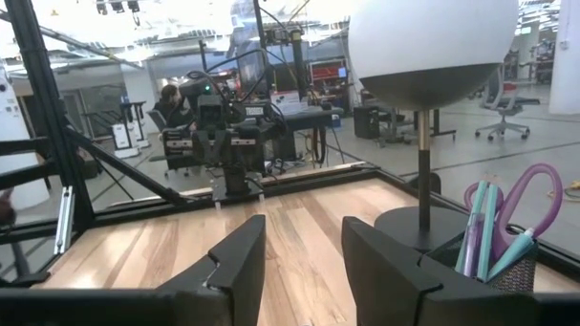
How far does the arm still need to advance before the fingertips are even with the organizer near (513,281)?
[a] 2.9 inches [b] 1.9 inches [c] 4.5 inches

c

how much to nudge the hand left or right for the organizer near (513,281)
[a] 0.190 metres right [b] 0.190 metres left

a

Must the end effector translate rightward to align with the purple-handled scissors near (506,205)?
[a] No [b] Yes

b

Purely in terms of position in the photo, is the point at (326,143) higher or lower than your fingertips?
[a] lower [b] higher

b

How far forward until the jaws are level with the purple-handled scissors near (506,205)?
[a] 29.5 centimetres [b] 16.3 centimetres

b

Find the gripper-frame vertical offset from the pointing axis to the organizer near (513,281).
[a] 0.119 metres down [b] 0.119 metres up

a

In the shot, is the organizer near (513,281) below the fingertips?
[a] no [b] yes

b

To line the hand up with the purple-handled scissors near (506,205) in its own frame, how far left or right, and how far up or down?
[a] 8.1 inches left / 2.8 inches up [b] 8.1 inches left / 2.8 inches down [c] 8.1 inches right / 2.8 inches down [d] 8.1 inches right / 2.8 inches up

c

